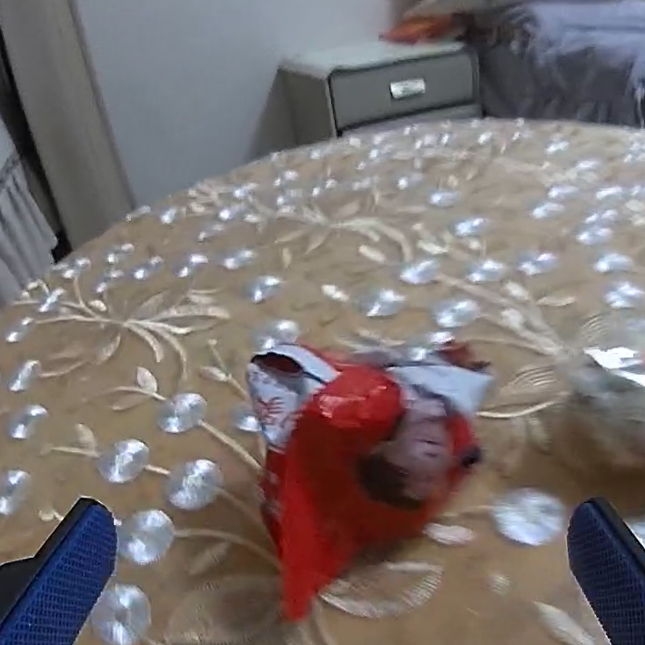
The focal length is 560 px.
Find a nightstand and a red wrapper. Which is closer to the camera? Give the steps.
Nightstand: pixel (362, 85), depth ≈ 136.4 cm
Red wrapper: pixel (367, 438), depth ≈ 15.6 cm
Comparison: 15.6 < 136.4
Closer to the camera: red wrapper
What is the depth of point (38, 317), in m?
0.337
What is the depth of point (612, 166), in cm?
40.9
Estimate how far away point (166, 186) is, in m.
1.656
